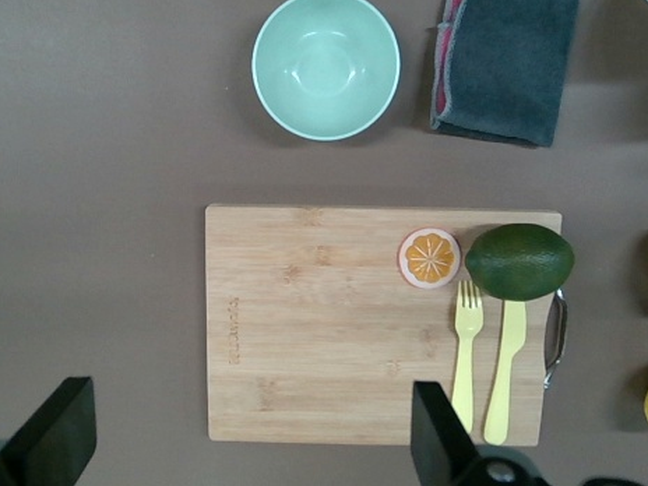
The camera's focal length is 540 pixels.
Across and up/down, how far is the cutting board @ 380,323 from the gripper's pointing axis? The gripper should go 0.096 metres to the right and 0.100 metres down.
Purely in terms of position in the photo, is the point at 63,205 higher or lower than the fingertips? The point at 63,205 is higher in the photo.
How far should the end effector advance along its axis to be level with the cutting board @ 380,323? About 0.341 metres along the axis.
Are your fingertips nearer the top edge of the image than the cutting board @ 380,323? No.
